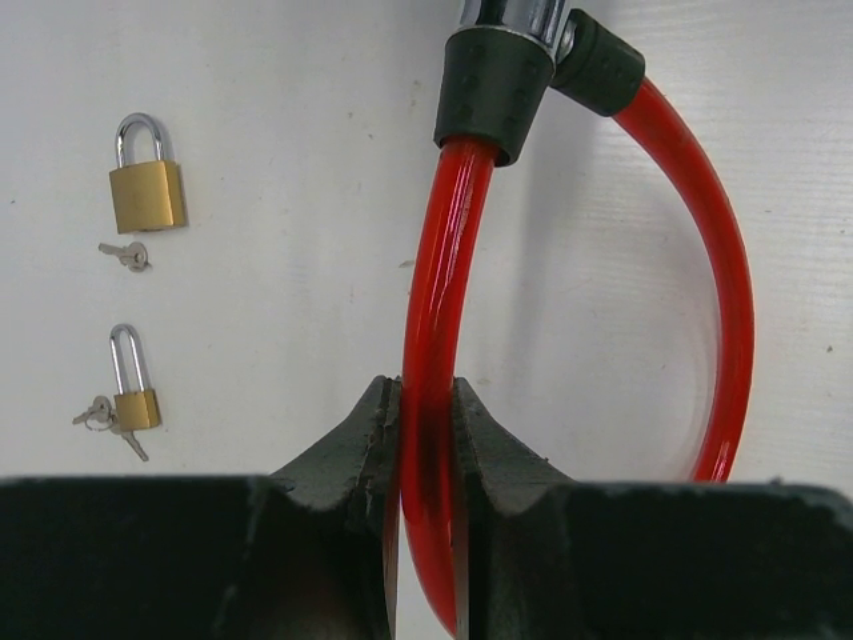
Please report the distance between the lens and the small key at x=131, y=256. Measure in centimetres. Answer in JSON.
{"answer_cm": 34}
What would a ruler say the brass padlock at x=147, y=187 is, lengthwise, in centimetres? Answer in JSON.
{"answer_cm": 7}
Let me check the distance from the small key at x=131, y=256 to the brass padlock at x=147, y=187. Measure in centimetres. Answer in JSON.
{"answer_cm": 5}
